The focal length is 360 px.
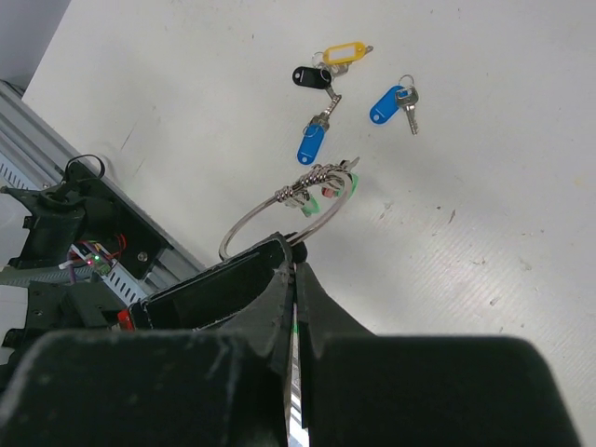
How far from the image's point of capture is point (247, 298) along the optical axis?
169mm

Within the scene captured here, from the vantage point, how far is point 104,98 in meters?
0.518

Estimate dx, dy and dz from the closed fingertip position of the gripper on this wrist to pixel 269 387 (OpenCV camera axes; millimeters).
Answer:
(-3, 6, -98)

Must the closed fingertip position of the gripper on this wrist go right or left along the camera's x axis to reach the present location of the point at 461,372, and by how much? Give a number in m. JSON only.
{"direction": "right", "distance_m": 0.016}

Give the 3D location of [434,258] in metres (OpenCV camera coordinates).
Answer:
(0.147, 0.035, 0.394)

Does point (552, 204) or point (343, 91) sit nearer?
point (552, 204)

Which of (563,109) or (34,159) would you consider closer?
(563,109)

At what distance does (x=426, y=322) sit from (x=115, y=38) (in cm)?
55.9

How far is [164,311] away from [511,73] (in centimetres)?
39.5

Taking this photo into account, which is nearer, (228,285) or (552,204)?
(228,285)

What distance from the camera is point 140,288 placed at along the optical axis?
1.670 feet

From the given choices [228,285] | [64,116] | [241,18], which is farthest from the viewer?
[64,116]

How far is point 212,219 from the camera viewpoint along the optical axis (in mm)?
472

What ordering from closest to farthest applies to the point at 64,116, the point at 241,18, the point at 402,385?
the point at 402,385, the point at 241,18, the point at 64,116

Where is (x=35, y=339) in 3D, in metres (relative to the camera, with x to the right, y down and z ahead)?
(-0.170, 0.073, 0.231)

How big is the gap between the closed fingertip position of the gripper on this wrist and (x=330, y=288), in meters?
0.287

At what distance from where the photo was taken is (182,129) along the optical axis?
1.582 feet

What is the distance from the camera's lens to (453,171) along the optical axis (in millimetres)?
386

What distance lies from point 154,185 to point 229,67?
7.38 inches

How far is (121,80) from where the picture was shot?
1.670 ft

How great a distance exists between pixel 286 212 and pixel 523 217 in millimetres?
256

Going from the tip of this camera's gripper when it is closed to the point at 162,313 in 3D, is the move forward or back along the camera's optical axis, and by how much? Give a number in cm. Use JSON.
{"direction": "forward", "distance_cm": 2.8}

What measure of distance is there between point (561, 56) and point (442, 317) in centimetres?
28.8

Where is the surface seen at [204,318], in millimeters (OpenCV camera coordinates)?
(-46, 44, 174)

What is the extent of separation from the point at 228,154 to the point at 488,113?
0.990ft

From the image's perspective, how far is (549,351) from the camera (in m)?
0.364

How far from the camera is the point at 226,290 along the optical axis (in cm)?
17.1
